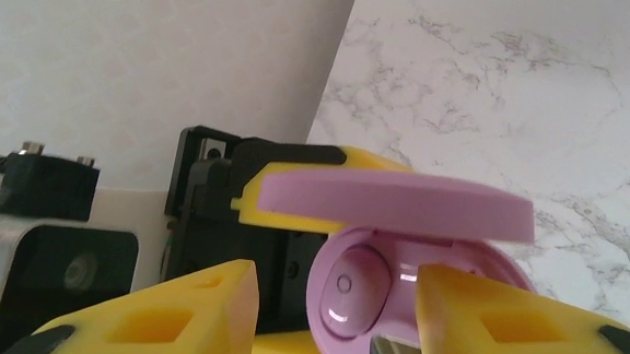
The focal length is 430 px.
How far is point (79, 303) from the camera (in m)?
0.11
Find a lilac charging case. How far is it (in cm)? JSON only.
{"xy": [408, 220], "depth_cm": 7.1}
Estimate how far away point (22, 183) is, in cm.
10.6
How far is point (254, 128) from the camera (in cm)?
73.2
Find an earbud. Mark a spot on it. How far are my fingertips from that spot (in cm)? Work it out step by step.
Where the fingertips would meet: at (336, 280), depth ~ 9.3 cm
Earbud: at (358, 285), depth ~ 10.7 cm
Ahead = object depth - fingertip depth = 10.7 - 9.3 = 1.4 cm
Right of the fingertips ~ 0.5 cm
Down from the fingertips ~ 0.6 cm
Total distance = sqrt(ahead**2 + right**2 + down**2) = sqrt(1.4**2 + 0.5**2 + 0.6**2) = 1.6 cm
